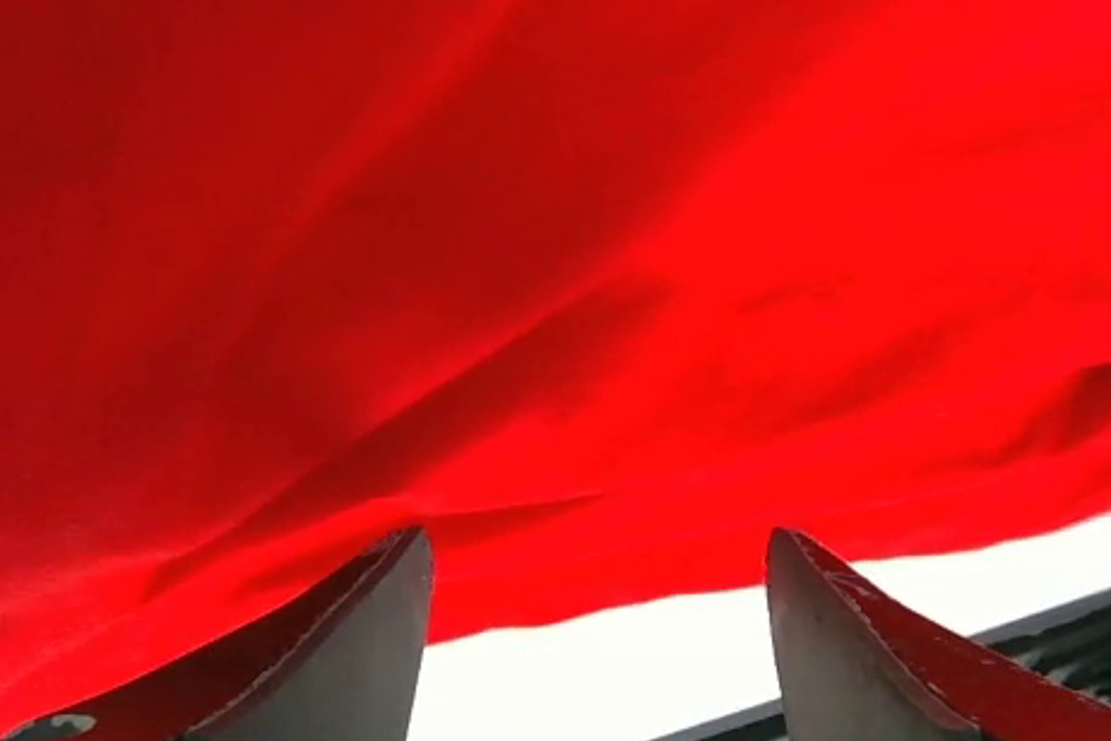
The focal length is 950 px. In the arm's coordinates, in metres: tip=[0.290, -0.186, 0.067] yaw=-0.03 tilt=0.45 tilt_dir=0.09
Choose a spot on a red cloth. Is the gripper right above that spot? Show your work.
Red cloth: pixel (987, 253)
Where the gripper would land: (483, 351)
Gap right in the image ≈ 0.119 m
Gap up in the image ≈ -0.011 m (measured in the arm's xy plane; from this camera angle, the point appears above the landing spot)
Image right, in the arm's axes = (cos(yaw), sin(yaw)) = (cos(-0.03), sin(-0.03)) = (1.000, -0.030)
Image up, in the arm's axes = (-sin(yaw), cos(yaw)) = (0.030, 1.000)
Move = gap right × image right + gap up × image up = 0.119 × (1.000, -0.030) + (-0.011) × (0.030, 1.000) = (0.119, -0.015) m
New position = tip + move = (0.290, -0.186) + (0.119, -0.015) = (0.409, -0.201) m
Distance to move = √(0.119² + (-0.015)²) = 0.120 m
Lined up (within 0.02 m)? 0.120 ≥ 0.02, so no
